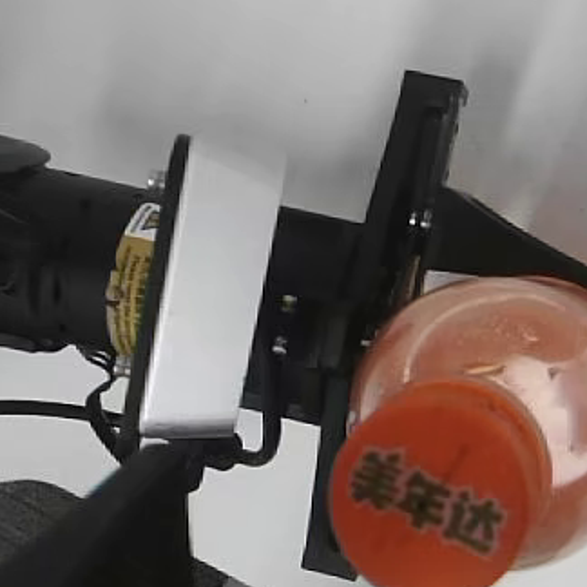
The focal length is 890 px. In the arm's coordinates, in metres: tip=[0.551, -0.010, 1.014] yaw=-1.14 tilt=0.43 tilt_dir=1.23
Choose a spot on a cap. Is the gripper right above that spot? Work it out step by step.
Cap: pixel (439, 499)
Going straight down, the gripper lands at: (421, 499)
Offset right in the image ≈ 0.002 m
Offset up in the image ≈ 0.000 m
Image right, in the arm's axes = (cos(yaw), sin(yaw)) = (cos(-1.14), sin(-1.14)) = (0.418, -0.909)
Image up, in the arm's axes = (-sin(yaw), cos(yaw)) = (0.909, 0.418)
Move = offset right × image right + offset up × image up = 0.002 × (0.418, -0.909) + 0.000 × (0.909, 0.418) = (0.001, -0.002) m
Target = tip + move = (0.551, -0.010) + (0.001, -0.002) = (0.552, -0.012) m
Length of the move = √(0.001² + (-0.002)²) = 0.002 m
Lined up (within 0.02 m)? 0.002 < 0.02, so yes
